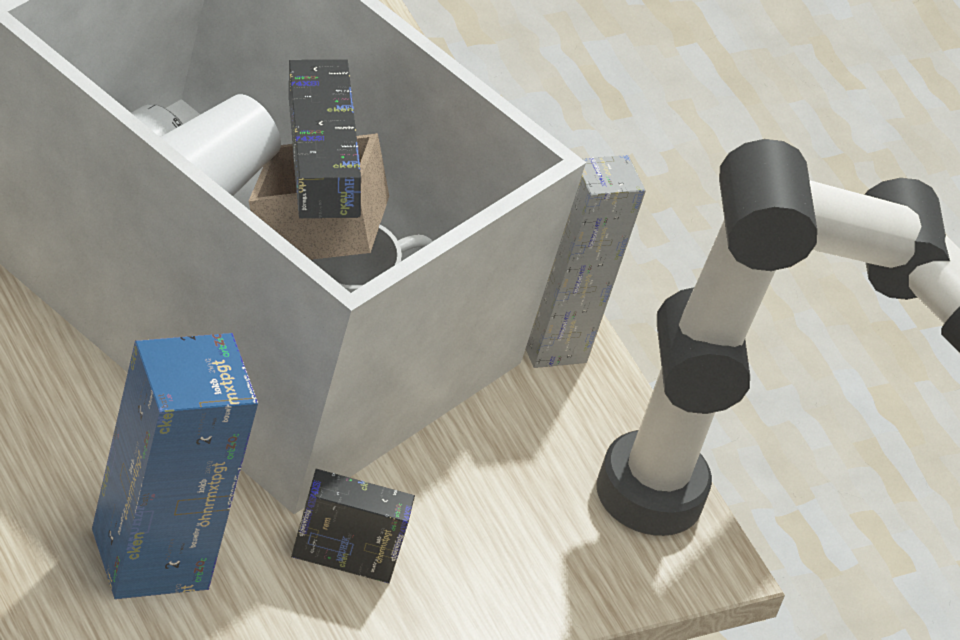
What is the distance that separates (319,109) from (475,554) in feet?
1.153

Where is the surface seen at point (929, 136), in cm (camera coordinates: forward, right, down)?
(482.1, 52.3, -21.3)

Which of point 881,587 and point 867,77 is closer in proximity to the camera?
point 881,587

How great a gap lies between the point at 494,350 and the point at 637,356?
4.218ft

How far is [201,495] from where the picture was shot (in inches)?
115.25

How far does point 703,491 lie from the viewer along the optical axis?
3141 millimetres

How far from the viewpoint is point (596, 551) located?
3122 millimetres

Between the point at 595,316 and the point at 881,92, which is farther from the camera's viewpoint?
the point at 881,92

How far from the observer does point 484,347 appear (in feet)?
10.384

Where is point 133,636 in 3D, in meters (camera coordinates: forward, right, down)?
(2.966, -0.248, 0.226)

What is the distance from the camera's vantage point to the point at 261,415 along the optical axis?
120.25 inches

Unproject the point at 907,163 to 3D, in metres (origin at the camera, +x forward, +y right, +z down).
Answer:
(4.779, 0.493, -0.180)

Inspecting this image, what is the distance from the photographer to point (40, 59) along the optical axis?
3045 mm

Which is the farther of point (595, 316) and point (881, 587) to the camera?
point (881, 587)

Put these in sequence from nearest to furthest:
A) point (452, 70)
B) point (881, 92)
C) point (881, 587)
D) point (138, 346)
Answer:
point (138, 346)
point (452, 70)
point (881, 587)
point (881, 92)

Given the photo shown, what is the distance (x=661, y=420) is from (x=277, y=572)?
308mm

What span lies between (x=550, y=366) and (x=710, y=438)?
1.170 meters

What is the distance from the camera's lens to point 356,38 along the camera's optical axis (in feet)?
10.455

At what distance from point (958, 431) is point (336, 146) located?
5.259 ft

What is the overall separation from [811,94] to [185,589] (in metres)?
1.975

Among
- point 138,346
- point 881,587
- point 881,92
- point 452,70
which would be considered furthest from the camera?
point 881,92

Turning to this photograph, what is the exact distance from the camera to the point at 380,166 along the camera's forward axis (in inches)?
123.78

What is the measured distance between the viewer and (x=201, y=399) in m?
2.862
